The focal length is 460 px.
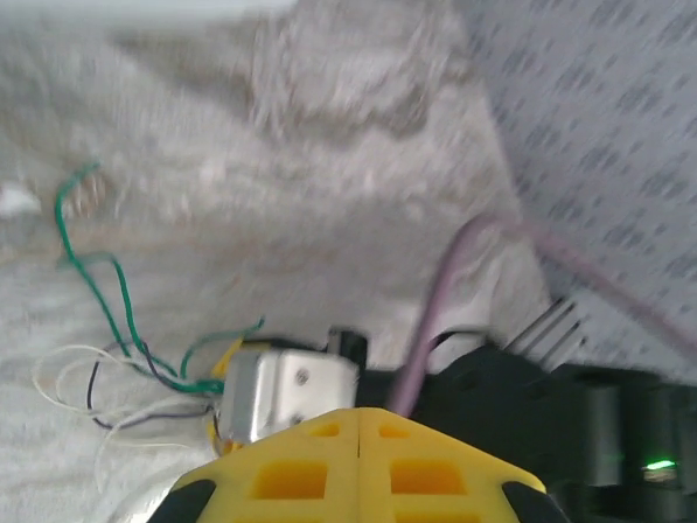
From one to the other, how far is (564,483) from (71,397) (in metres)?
0.274

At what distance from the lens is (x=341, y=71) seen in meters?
0.475

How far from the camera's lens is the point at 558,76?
64.0 cm

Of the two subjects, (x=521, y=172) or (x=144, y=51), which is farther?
(x=521, y=172)

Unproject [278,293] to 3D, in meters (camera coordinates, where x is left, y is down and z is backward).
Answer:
(0.059, 0.027, -0.384)

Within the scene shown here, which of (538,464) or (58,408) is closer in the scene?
(538,464)

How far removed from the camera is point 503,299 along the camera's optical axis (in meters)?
0.596

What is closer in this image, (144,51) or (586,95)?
(144,51)

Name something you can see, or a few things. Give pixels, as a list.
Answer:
- purple arm cable (429, 319)
- green cable (125, 299)

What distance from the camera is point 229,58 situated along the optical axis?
392 mm

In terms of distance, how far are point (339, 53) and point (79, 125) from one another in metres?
0.273

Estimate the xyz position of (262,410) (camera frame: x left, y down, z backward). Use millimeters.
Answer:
(37, 63, -195)

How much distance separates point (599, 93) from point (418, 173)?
0.977 feet

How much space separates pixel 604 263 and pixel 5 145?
712 mm

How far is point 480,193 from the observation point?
23.70 inches

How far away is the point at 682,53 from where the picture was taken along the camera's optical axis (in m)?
0.538

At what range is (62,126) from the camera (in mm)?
301

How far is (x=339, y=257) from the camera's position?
433 millimetres
